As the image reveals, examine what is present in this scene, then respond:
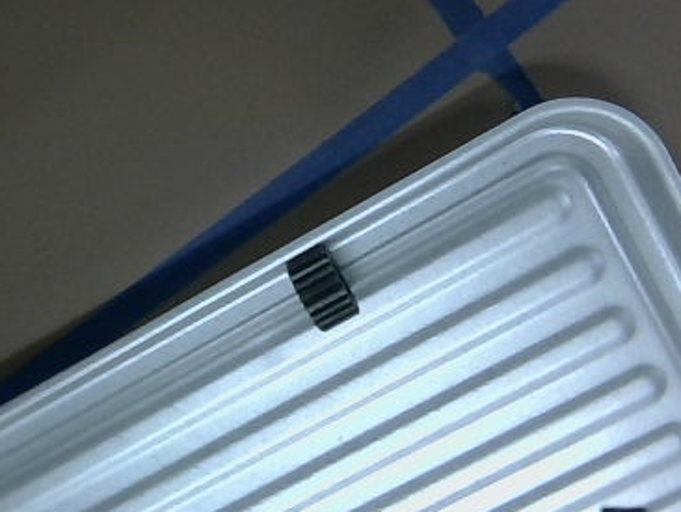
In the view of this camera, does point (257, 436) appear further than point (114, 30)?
Yes

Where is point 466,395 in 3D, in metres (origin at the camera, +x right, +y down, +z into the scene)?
(0.036, 0.041, 0.259)

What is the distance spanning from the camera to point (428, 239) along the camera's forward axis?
24.9 cm

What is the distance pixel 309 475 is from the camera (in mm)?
262

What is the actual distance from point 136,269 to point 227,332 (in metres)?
0.032

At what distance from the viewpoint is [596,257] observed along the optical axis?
0.253 meters

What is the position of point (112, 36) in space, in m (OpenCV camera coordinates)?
(-0.063, -0.061, 0.235)

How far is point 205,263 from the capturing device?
24.9cm

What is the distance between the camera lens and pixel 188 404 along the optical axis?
0.255 m

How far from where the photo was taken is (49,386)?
240 millimetres

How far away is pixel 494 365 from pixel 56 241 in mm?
132

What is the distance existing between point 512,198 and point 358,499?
0.101m

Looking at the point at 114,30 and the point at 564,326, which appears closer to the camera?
the point at 114,30

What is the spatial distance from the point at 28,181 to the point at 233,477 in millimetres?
106

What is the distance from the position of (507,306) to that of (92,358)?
0.119m

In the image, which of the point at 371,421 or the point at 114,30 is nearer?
the point at 114,30

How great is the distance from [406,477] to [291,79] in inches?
4.82

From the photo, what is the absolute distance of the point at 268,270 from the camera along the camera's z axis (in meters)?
0.242

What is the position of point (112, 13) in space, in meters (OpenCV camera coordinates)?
(-0.063, -0.067, 0.234)

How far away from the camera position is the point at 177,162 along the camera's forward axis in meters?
0.243

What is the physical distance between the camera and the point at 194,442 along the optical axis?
0.846 feet
